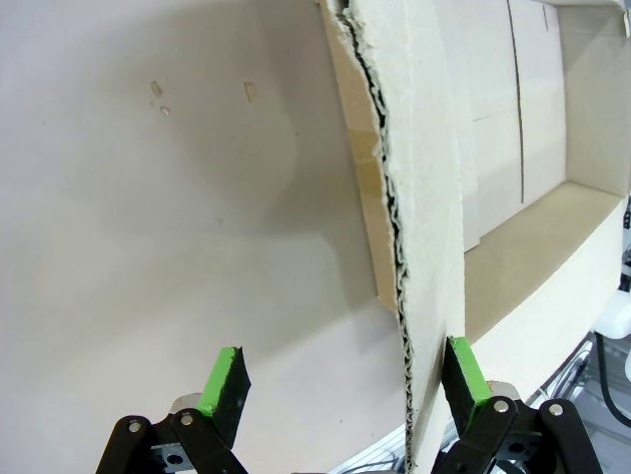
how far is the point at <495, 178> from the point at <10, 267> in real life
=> 0.418 meters
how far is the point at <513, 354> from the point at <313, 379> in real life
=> 0.176 meters
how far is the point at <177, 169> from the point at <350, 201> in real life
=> 0.128 meters
